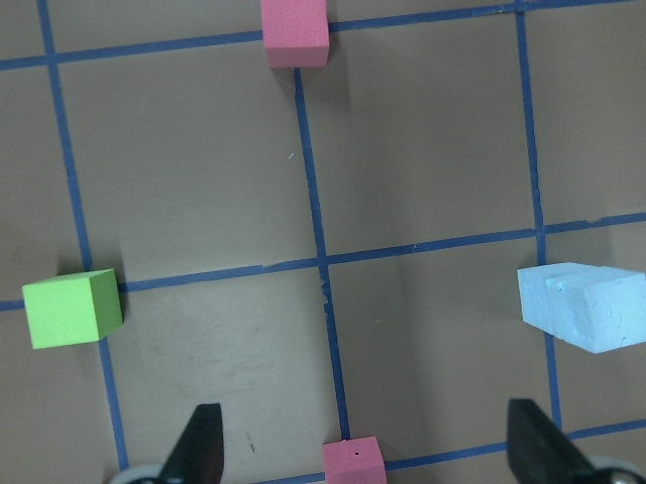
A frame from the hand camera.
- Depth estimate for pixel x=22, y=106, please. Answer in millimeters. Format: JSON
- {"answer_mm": 479}
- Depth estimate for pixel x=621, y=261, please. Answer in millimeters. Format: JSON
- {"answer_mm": 535}
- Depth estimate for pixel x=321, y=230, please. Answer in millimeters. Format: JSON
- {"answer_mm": 507}
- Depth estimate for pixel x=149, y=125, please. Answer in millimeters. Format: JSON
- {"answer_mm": 489}
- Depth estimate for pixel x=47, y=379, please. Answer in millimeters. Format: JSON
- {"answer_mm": 497}
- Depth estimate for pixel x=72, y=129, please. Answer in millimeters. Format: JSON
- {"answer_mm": 484}
